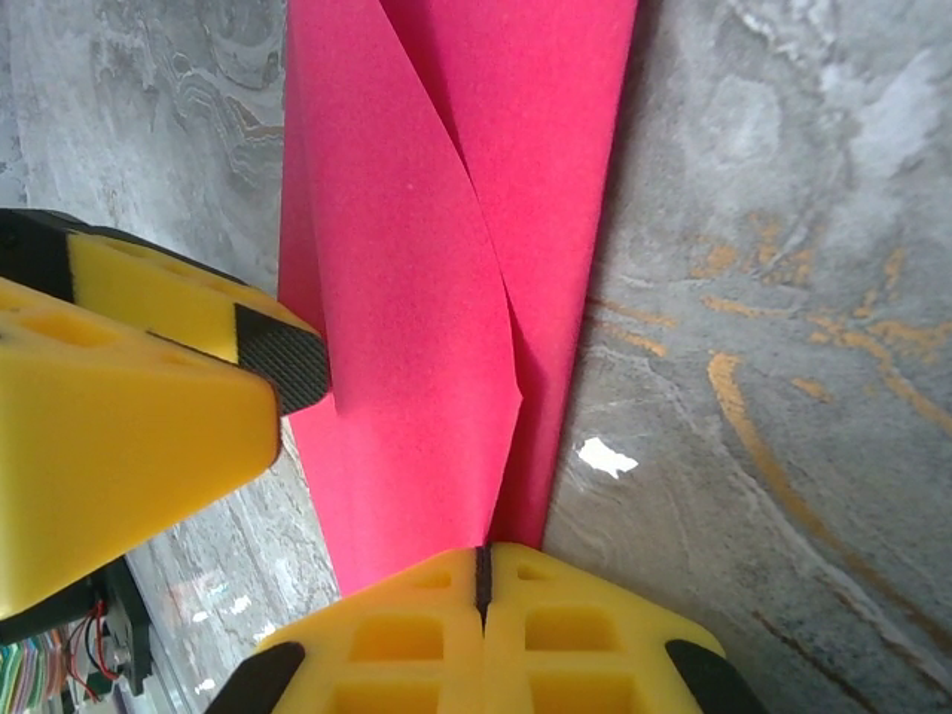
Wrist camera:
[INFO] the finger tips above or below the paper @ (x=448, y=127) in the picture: below
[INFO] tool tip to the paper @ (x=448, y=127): 71 millimetres
